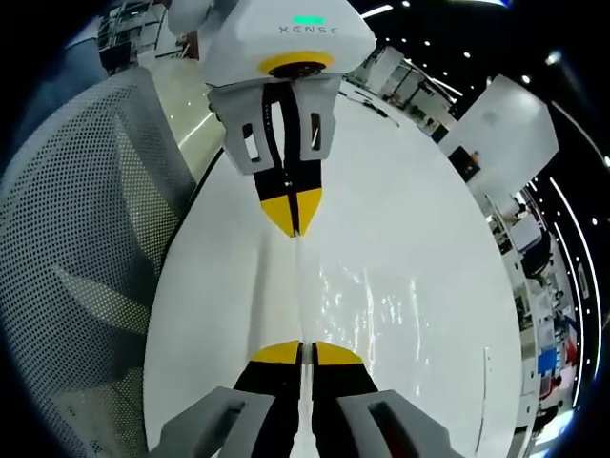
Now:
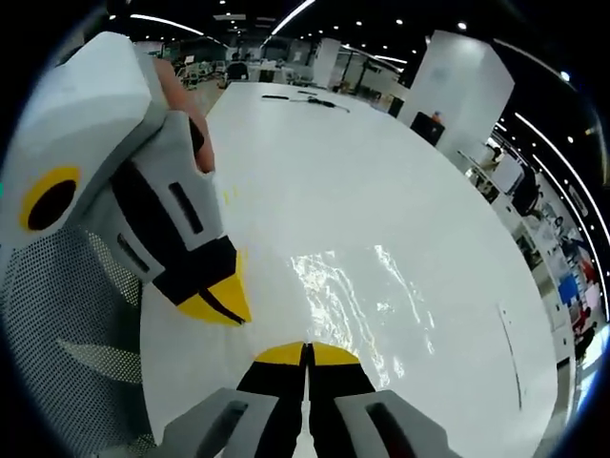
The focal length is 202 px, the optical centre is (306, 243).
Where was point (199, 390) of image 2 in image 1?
[201, 362]
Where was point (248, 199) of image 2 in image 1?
hidden
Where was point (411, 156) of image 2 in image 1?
[444, 188]
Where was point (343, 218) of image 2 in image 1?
[374, 230]
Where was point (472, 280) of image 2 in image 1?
[467, 322]
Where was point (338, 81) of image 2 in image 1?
[390, 92]
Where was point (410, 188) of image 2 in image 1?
[436, 219]
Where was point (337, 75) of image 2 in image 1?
[391, 86]
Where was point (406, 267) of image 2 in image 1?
[416, 293]
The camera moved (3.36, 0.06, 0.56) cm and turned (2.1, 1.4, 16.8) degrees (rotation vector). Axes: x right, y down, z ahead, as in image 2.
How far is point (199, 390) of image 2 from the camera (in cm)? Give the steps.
Same point in image 1: (201, 362)
Lens distortion: too large to triangulate
Depth ≈ 12.1 cm
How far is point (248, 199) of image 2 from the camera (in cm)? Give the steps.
Same point in image 1: hidden, so can't triangulate
Depth ≈ 27.3 cm
